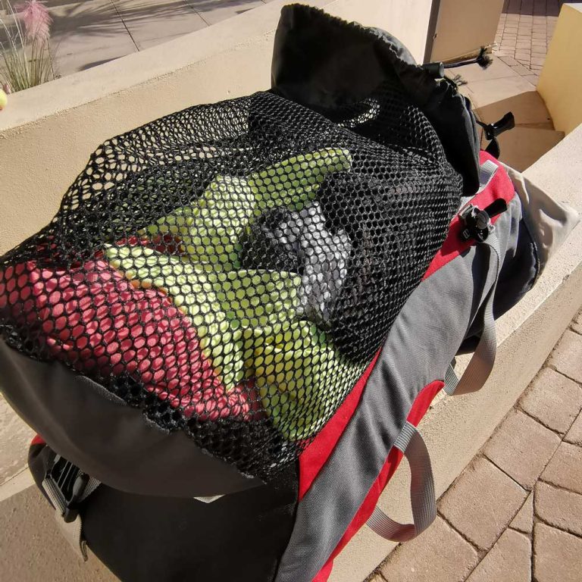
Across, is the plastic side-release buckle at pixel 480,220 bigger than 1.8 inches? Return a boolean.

False

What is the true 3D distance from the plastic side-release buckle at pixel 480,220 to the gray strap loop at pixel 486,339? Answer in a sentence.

The gray strap loop at pixel 486,339 lies at a distance from the plastic side-release buckle at pixel 480,220 of about 5 inches.

